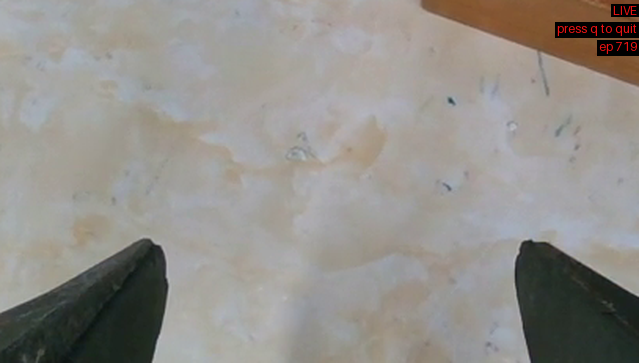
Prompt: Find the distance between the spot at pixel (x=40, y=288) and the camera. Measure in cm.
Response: 26.5cm.

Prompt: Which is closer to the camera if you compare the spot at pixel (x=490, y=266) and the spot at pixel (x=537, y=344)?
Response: The spot at pixel (x=537, y=344).

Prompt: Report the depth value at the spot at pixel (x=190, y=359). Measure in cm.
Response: 25.4cm.

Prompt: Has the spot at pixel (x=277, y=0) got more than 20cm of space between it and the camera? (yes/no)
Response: Yes.

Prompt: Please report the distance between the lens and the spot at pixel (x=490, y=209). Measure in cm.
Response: 25.4cm.

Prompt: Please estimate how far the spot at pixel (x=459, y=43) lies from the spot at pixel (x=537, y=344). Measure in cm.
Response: 16.3cm.

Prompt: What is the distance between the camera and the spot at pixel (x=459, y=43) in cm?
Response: 26.9cm.

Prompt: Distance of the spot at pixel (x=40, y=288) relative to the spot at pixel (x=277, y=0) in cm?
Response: 14.6cm.

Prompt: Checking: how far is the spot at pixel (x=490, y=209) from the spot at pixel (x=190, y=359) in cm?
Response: 12.4cm.

